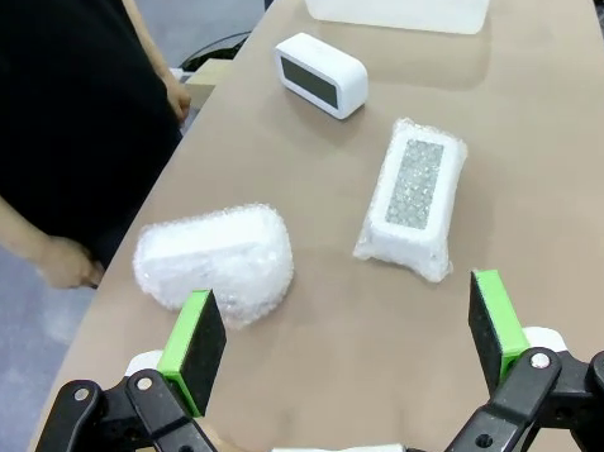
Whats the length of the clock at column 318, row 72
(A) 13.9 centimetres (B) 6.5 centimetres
A
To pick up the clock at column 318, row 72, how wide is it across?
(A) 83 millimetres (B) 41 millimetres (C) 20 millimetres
A
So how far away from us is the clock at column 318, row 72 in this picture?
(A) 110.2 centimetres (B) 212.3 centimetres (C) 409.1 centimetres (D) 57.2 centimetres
D
